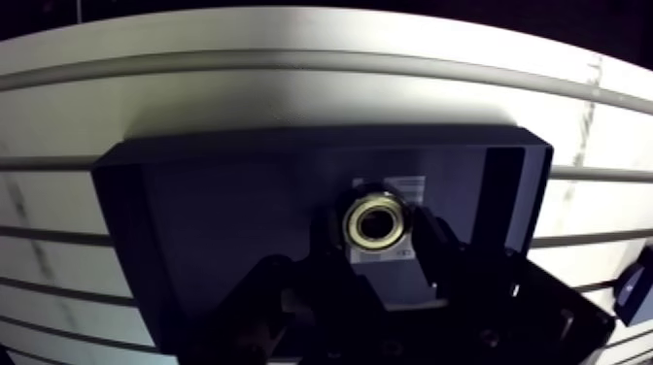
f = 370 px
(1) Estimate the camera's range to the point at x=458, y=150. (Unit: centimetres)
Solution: 17.1 cm
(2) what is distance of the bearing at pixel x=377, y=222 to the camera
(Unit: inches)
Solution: 7.1 in
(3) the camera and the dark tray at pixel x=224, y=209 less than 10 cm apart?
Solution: no
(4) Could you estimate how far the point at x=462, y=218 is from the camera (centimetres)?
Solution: 18.9 cm
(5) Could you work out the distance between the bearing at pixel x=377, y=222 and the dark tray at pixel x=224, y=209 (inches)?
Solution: 3.0 in
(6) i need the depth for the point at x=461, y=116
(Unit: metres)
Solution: 0.169 m
